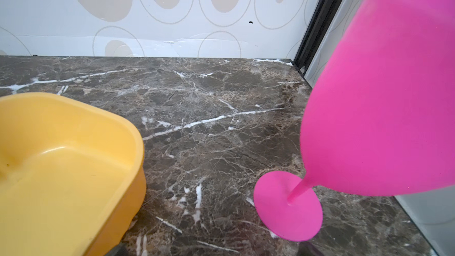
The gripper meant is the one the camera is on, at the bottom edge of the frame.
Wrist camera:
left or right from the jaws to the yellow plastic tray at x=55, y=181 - left
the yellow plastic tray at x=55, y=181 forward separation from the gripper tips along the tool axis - 8.8 centimeters
